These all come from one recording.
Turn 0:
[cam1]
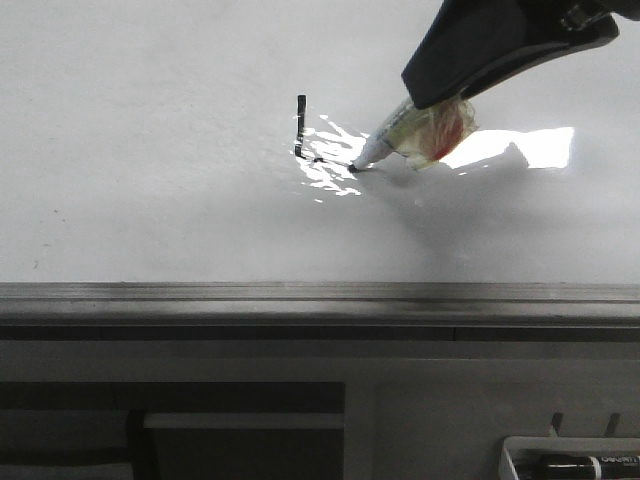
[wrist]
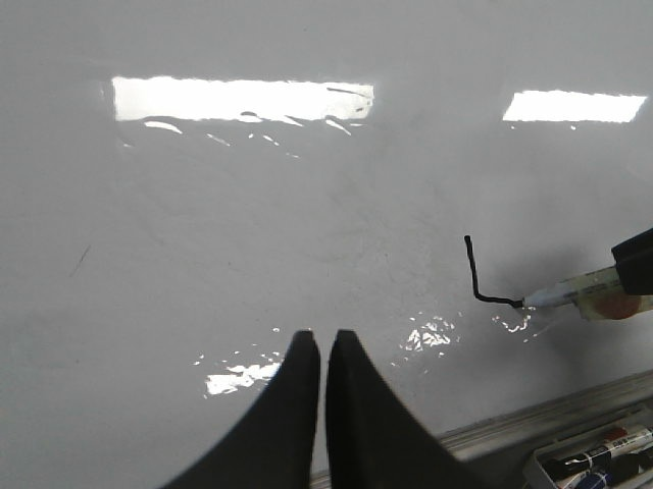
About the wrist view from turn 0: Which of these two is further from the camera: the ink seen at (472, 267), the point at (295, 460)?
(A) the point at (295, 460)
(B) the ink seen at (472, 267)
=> B
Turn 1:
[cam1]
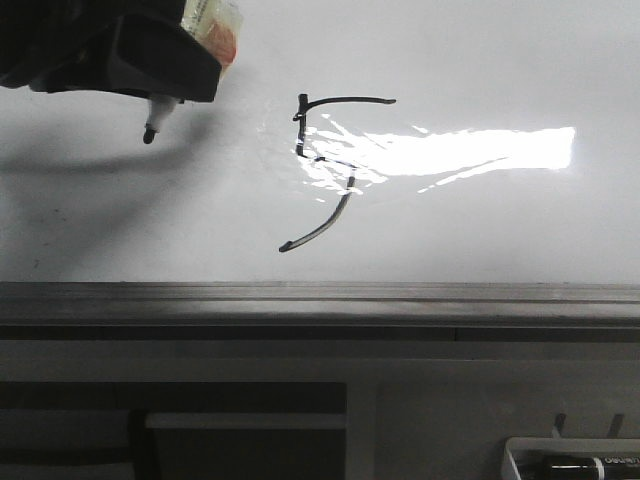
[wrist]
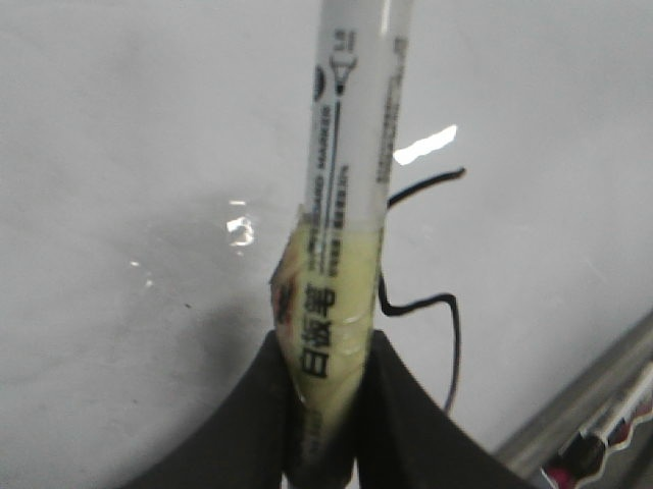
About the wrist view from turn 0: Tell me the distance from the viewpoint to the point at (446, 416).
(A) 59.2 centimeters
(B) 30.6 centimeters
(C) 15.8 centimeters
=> B
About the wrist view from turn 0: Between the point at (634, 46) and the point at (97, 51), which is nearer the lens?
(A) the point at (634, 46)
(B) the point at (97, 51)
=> B
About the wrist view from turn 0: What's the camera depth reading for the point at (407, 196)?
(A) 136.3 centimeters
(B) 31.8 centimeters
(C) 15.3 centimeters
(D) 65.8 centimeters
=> B
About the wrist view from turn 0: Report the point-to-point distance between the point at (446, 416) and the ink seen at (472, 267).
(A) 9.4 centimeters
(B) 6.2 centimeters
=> A
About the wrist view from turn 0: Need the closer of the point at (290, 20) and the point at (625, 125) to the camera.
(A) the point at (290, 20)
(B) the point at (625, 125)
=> A
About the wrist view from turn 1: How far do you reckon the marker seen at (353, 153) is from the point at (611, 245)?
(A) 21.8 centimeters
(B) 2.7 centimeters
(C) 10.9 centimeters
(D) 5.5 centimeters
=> A
